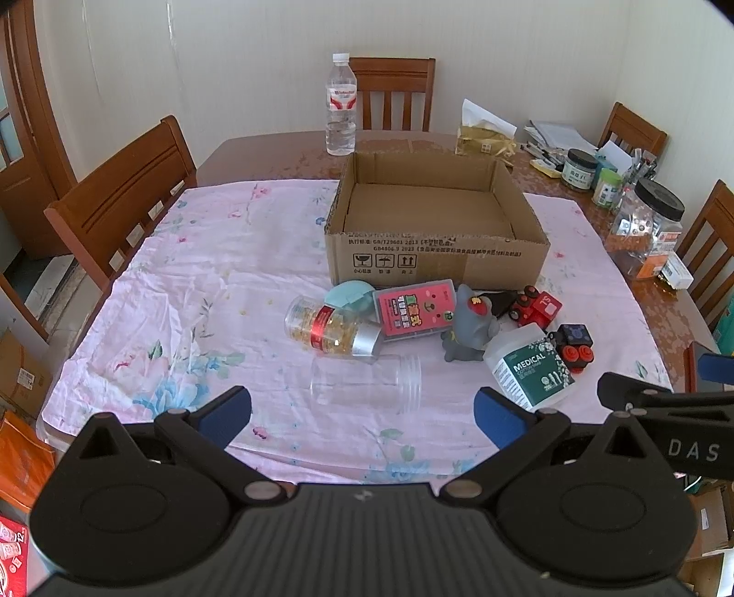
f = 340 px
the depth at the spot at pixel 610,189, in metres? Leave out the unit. 0.522
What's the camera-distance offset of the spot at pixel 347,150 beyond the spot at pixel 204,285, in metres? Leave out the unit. 0.257
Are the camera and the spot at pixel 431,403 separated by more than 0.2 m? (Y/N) Y.
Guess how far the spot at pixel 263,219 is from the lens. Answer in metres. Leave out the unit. 0.493
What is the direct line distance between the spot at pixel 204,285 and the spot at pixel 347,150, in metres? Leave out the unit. 0.428
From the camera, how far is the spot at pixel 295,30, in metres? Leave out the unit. 1.003
